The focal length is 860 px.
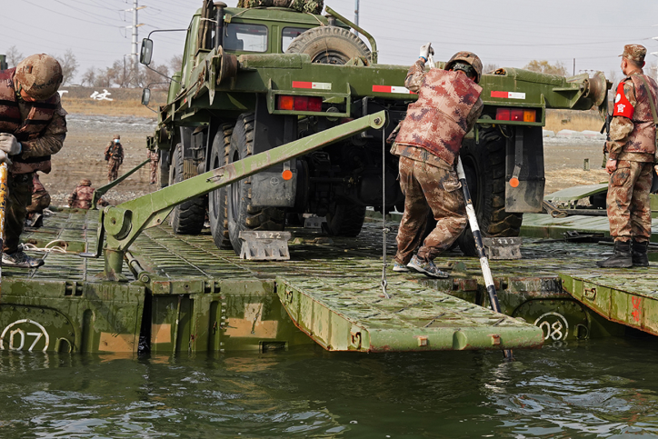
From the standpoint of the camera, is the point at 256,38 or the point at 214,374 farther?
the point at 256,38

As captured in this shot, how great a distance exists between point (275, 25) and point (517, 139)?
3558 millimetres

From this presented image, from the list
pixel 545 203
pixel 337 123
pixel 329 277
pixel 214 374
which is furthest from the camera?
pixel 545 203

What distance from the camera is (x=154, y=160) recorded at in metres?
16.9

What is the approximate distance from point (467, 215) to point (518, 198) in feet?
4.79

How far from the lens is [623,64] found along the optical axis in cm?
676

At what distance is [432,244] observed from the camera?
19.4 feet

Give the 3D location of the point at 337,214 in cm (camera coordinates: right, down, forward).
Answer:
(10, -6, 1008)

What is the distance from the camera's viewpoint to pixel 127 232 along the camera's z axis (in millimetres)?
5343

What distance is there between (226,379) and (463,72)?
8.95 ft

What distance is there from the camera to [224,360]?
17.3ft

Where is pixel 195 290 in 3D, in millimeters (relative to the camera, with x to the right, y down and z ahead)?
(-819, 436, 5320)

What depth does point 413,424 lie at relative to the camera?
4.12m

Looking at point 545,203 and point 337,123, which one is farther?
point 545,203

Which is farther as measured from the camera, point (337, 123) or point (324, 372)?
point (337, 123)

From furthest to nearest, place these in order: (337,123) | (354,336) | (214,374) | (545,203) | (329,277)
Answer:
(545,203)
(337,123)
(329,277)
(214,374)
(354,336)

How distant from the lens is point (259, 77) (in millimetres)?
6519

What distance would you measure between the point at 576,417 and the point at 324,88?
336 cm

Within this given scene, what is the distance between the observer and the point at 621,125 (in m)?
6.63

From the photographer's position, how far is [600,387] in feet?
15.7

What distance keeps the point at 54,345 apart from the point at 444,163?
9.02ft

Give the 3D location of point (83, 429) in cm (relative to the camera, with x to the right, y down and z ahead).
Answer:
(-112, 95, 395)

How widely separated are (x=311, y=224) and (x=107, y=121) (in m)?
27.0
